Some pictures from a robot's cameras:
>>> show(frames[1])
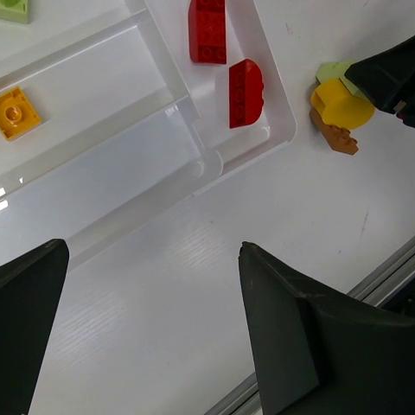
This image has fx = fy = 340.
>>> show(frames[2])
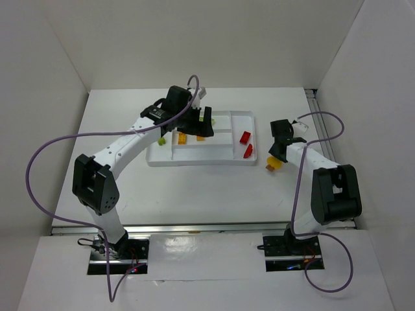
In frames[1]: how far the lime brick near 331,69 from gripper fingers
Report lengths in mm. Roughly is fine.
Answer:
348 mm.
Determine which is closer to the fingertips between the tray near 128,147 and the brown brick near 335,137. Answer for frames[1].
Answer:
Closest is the tray.
